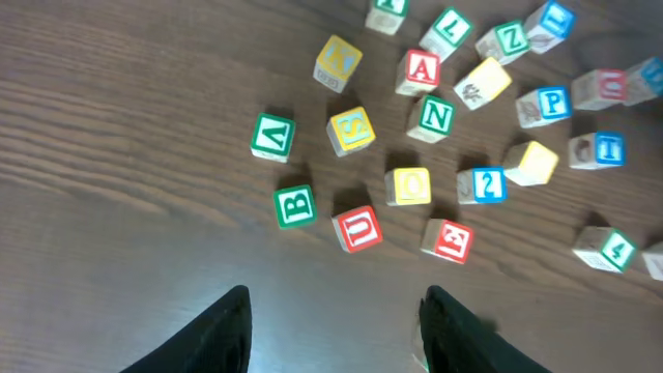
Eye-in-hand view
1. In the wrist cam, what up/down offset separates the end effector's pointing axis from the wooden cube at (339,57)?
Target offset 0.046 m up.
2. How much space is there between your fingertips and the yellow block at (353,128)?
About 0.198 m from the yellow block at (353,128).
3. How far do I need to slide sideways to line up with the wooden cube at (339,57)?
Should be 0.004 m right.
4. How much reach is still needed along the approach axis to get level with the wooden cube at (339,57)?
0.227 m in the pointing direction.
